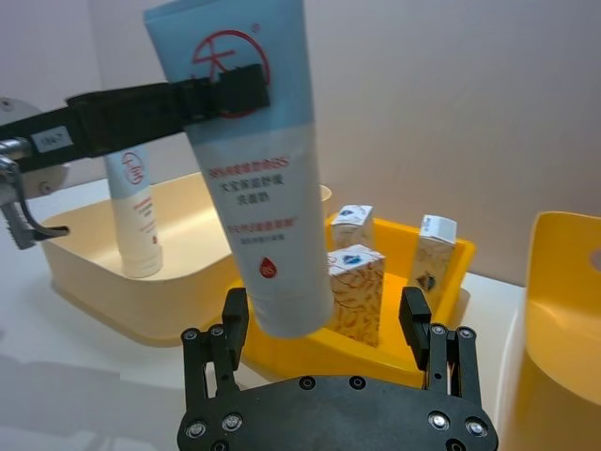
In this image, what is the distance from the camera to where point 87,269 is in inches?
14.26

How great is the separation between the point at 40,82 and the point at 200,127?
77.4cm

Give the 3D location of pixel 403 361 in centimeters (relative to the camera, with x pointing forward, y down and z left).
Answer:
(25.1, 9.3, -6.9)

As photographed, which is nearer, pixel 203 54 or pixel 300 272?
pixel 203 54

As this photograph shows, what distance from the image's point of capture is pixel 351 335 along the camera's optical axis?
0.332m

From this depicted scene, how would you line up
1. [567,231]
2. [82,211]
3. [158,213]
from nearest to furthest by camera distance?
[567,231] < [82,211] < [158,213]

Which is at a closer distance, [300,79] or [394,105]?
[300,79]

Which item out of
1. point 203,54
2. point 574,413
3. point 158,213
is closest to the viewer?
point 203,54

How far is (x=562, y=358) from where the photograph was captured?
0.366 metres

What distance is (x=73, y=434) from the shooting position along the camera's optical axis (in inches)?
10.88

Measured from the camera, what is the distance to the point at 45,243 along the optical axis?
0.404 meters

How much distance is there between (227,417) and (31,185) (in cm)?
17.2

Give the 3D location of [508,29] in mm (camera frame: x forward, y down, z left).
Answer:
(399, -214, -225)

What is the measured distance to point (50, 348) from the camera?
0.357m

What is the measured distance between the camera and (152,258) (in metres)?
0.473

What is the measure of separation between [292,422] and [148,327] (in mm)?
285

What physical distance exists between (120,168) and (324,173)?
0.972 ft

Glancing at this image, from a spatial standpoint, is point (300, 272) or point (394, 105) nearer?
point (300, 272)

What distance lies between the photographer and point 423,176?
1.648 feet

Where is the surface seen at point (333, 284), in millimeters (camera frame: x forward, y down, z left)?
(297, 47, -25)

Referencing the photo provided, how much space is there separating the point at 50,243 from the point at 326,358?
323 mm

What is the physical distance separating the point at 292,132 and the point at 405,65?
0.369 m

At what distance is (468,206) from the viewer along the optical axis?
19.08 inches
